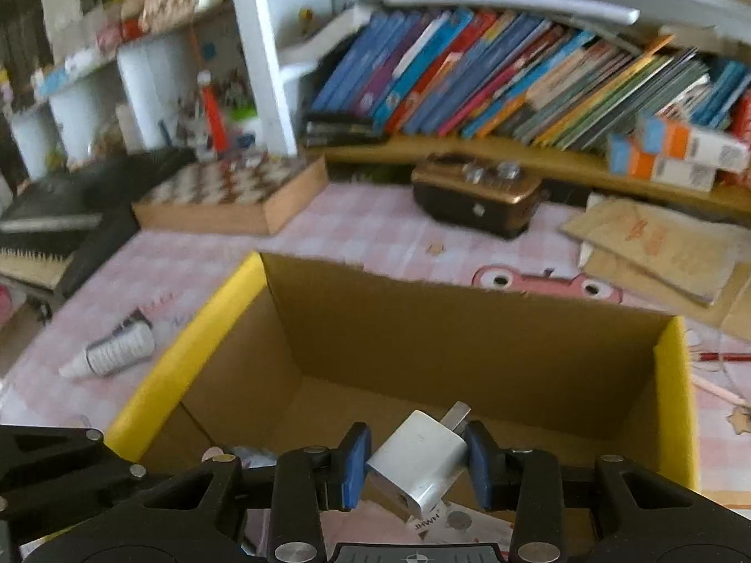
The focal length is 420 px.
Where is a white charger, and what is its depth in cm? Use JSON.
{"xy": [421, 465], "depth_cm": 11.9}
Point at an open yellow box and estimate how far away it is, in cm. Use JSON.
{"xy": [195, 331], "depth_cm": 19.2}
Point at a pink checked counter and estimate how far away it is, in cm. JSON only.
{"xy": [362, 226], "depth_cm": 46.3}
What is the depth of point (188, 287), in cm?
41.2
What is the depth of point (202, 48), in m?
0.705
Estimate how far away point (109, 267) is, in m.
0.472
